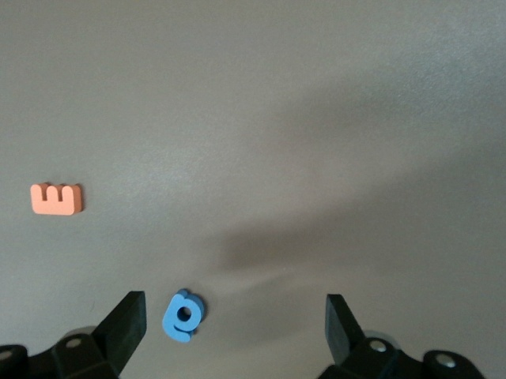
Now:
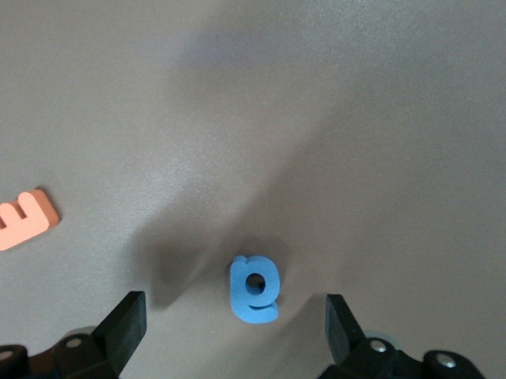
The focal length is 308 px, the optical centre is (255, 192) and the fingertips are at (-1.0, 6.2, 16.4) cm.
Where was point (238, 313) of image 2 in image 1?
[166, 328]
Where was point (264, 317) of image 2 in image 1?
[181, 337]
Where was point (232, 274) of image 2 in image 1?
[172, 301]
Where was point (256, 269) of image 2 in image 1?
[189, 305]
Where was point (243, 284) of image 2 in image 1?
[176, 311]
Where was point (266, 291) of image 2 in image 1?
[189, 321]
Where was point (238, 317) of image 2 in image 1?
[165, 331]
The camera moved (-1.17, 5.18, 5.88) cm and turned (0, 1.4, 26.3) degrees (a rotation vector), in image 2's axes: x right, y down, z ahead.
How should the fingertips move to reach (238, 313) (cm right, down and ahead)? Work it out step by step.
Match in image 1: (166, 328)
Lens distortion: small
Corrected for the turn = (166, 328) rotated by (0, -1.4, -26.3) degrees = (228, 356)
Shift in y = 356 - 313 = 43 px
Pixels from centre = 356 - 192 = 164 px
Depth = (focal length * move down - pixels from centre * move ahead) / shift = (308 * 5.18 - 164 * 5.88) / 43 = (1595.44 - 964.32) / 43 = 631.12 / 43 = 14.7 cm
Right of the camera = (x - centre x) * depth / focal length = (238 - 255) * 14.7 / 308 = -0.8 cm
Down from the camera = (y - centre y) * depth / focal length = (313 - 192) * 14.7 / 308 = 5.8 cm
Offset = (right, down, depth) - fingertips = (-0.8, 5.8, 14.7) - (-1.0, 6.2, 16.4) = (0.2, -0.4, -1.7) cm
Between the fingers? yes
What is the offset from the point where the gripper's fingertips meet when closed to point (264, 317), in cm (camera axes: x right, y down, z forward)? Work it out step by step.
Match in image 1: (181, 337)
Lens distortion: small
Corrected for the turn = (181, 337) rotated by (0, -1.4, -26.3) degrees = (246, 357)
Shift in y = 357 - 317 = 40 px
Pixels from centre = 357 - 192 = 165 px
Depth = (focal length * move down - pixels from centre * move ahead) / shift = (308 * 5.18 - 165 * 5.88) / 40 = (1595.44 - 970.2) / 40 = 625.24 / 40 = 15.6 cm
Right of the camera = (x - centre x) * depth / focal length = (264 - 255) * 15.6 / 308 = 0.5 cm
Down from the camera = (y - centre y) * depth / focal length = (317 - 192) * 15.6 / 308 = 6.3 cm
Offset = (right, down, depth) - fingertips = (0.5, 6.3, 15.6) - (-1.0, 6.2, 16.4) = (1.5, 0.1, -0.8) cm
Between the fingers? yes
